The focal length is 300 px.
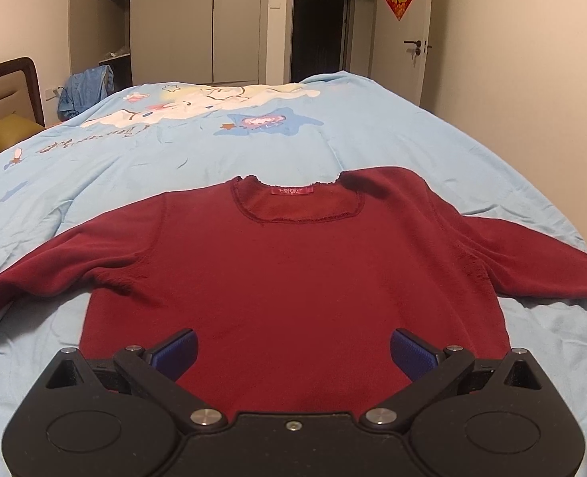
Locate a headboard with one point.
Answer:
[7,86]

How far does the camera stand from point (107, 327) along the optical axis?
209 millimetres

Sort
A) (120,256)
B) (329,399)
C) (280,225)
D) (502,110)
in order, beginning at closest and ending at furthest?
(329,399) → (120,256) → (280,225) → (502,110)

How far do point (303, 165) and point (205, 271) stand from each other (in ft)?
0.925

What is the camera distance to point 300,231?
1.073 ft

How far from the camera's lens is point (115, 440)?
0.141 feet

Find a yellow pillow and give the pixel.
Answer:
[2, 133]

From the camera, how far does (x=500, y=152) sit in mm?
1504

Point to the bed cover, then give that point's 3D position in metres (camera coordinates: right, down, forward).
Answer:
(330,143), at (0.074, -0.195, 0.586)

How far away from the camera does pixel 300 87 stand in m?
1.250

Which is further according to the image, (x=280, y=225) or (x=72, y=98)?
(x=72, y=98)

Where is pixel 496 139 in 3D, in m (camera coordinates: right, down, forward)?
(1.306, -0.662, 1.522)

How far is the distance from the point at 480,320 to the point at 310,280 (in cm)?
16.2

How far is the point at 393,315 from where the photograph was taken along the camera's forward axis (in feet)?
0.752

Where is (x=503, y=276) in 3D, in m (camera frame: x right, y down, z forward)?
(0.228, 0.038, 0.263)

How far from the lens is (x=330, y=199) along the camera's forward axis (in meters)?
0.387

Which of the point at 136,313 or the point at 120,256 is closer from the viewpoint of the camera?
the point at 136,313

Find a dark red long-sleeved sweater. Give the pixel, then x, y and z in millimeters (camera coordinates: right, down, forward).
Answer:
[291, 271], at (-2, 29, 267)

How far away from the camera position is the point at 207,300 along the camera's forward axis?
0.784 ft

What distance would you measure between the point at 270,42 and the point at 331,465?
2884 mm

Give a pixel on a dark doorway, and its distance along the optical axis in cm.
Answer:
(318, 32), 337.0 cm

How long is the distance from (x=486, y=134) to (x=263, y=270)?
202.9 cm
